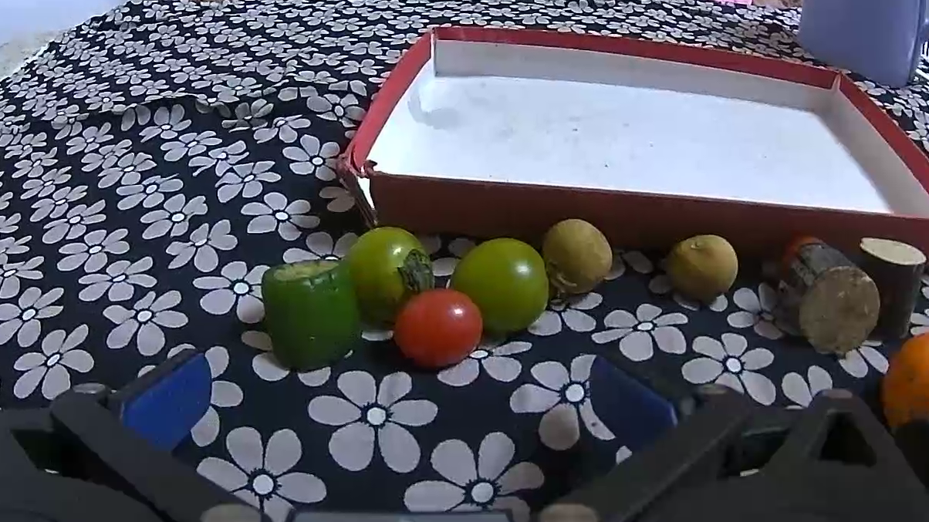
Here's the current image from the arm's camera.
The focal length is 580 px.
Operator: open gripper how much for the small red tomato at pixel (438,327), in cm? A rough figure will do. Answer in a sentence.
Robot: A grasp on the small red tomato at pixel (438,327) requires a jaw opening of about 3 centimeters.
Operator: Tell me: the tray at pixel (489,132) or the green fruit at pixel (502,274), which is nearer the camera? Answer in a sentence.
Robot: Weighing the tray at pixel (489,132) against the green fruit at pixel (502,274) for camera distance, the nearer is the green fruit.
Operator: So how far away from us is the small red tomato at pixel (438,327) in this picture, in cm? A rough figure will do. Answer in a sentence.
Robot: The small red tomato at pixel (438,327) lies at roughly 18 centimeters from the camera.
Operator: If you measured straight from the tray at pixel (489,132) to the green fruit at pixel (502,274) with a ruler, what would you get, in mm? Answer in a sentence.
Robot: As the crow flies, the tray at pixel (489,132) to the green fruit at pixel (502,274) is 149 millimeters.
